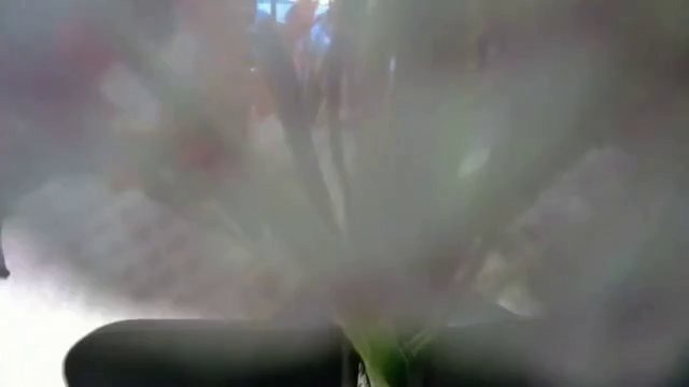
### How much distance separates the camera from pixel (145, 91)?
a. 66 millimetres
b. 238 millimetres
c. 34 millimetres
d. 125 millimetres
d.

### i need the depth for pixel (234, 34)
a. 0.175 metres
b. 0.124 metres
b.

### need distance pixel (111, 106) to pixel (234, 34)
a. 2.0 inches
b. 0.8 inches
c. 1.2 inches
a.

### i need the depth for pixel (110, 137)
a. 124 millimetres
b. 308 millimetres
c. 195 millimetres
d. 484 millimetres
a.

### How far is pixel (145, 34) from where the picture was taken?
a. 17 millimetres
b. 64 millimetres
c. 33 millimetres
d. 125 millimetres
d.

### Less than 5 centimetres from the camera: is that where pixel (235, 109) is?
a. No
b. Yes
a.

